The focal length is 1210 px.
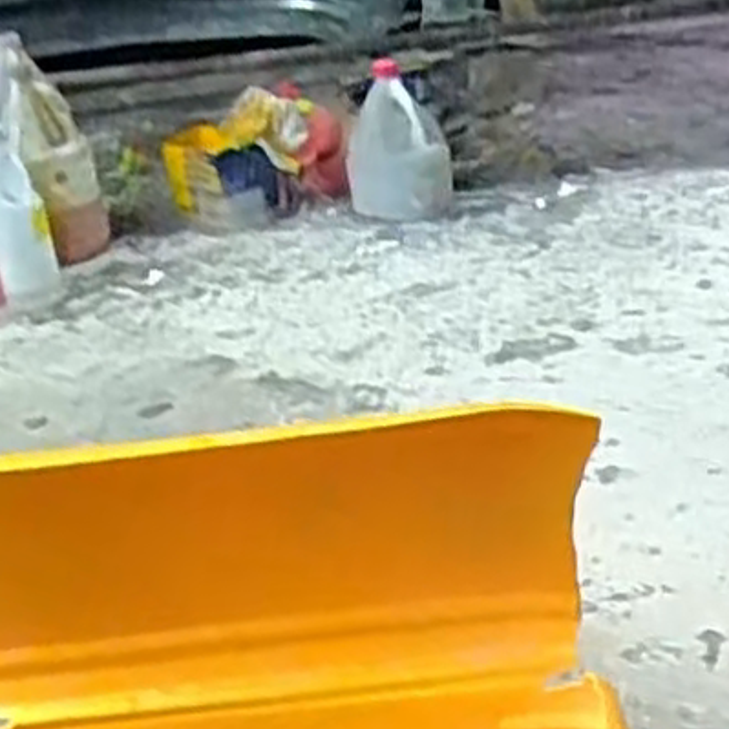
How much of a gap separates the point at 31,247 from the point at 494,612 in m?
1.304

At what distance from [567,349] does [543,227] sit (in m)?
0.409

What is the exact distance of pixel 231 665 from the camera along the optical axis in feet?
2.144

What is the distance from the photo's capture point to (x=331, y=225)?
1.942 meters

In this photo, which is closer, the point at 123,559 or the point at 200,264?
the point at 123,559

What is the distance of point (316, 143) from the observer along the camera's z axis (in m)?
2.099

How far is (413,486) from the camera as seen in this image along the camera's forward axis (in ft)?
1.768

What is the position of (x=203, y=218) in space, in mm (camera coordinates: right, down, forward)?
(-256, -231, 2048)

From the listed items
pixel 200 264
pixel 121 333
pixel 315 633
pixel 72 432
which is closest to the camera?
pixel 315 633

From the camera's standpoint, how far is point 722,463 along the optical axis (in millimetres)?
1217

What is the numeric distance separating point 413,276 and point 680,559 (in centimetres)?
73.7

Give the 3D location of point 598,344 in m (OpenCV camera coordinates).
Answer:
(0.292, -0.025, 1.501)

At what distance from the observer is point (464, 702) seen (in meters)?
0.662

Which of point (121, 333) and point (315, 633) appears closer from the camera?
point (315, 633)

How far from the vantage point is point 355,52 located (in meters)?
2.477

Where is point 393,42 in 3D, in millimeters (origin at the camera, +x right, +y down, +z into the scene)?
(63, -615, 2442)

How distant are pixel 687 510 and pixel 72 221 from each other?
3.598 ft

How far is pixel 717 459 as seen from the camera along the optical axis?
4.028 ft

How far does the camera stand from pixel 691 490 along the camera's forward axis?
3.870 feet

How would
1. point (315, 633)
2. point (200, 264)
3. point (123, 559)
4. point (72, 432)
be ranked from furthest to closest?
point (200, 264) > point (72, 432) > point (315, 633) > point (123, 559)

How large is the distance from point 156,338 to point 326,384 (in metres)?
0.297

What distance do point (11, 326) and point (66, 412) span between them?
0.961 feet
